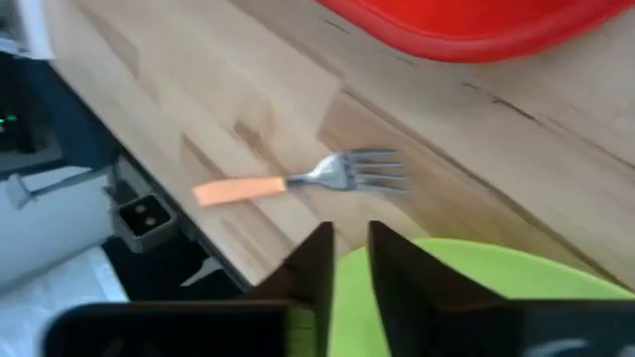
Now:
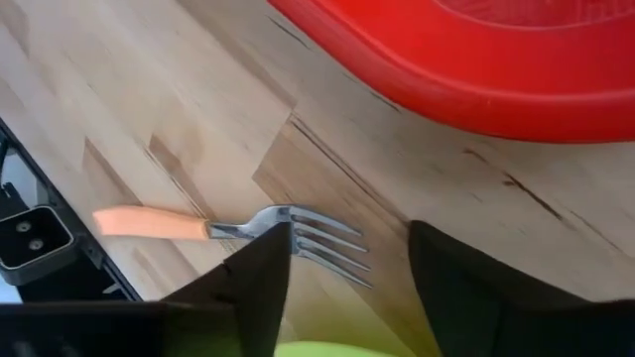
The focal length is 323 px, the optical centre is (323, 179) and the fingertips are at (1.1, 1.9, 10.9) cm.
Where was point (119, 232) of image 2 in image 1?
[213, 201]
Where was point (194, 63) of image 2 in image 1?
[268, 60]
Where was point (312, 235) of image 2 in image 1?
[362, 170]
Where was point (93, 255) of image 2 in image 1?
[187, 231]
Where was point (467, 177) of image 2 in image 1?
[467, 103]
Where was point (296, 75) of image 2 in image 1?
[341, 55]
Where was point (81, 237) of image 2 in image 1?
[178, 217]
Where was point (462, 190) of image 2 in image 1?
[463, 114]
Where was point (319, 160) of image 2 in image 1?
[363, 112]
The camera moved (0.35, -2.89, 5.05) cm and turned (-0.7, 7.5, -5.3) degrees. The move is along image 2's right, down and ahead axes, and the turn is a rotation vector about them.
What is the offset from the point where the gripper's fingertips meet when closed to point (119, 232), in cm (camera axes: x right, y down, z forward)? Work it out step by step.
Match in image 1: (213, 201)
Lens distortion: small
With the camera's turn undone = (213, 201) rotated by (0.7, -7.5, 5.3) degrees = (162, 185)
Parallax in y = 185 - 232 = -47 px
Pixels from centre = 185 - 179 = 6 px
Depth = (focal length × move down - pixels from centre × move ahead) / parallax = (323 × (-2.89) - 6 × 5.05) / (-47) = (-933.47 - 30.3) / (-47) = -963.77 / (-47) = 20.5 cm
Right of the camera ≈ -13.1 cm
Down from the camera ≈ 3.4 cm
Offset = (right, down, depth) - fingertips = (-13.1, 3.4, 20.5) - (1.1, 1.9, 10.9) = (-14.2, 1.5, 9.6) cm
Between the fingers? no
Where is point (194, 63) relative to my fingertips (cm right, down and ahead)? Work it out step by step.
Match in image 1: (268, 60)
Lens distortion: small
With the camera's turn undone = (268, 60) rotated by (0.7, -7.5, 5.3) degrees = (235, 45)
Parallax in x = 235 - 194 = 41 px
Pixels from centre = 235 - 323 = -88 px
Depth = (focal length × move right - pixels from centre × move ahead) / parallax = (323 × 0.35 - (-88) × 5.05) / 41 = (113.05 - (-444.4)) / 41 = 557.45 / 41 = 13.6 cm
Right of the camera = (x - centre x) × depth / focal length = (194 - 323) × 13.6 / 323 = -5.4 cm
Down from the camera = (y - centre y) × depth / focal length = (63 - 179) × 13.6 / 323 = -4.9 cm
Offset = (right, down, depth) - fingertips = (-5.4, -4.9, 13.6) - (1.1, 1.9, 10.9) = (-6.5, -6.8, 2.7) cm
Between the fingers? no
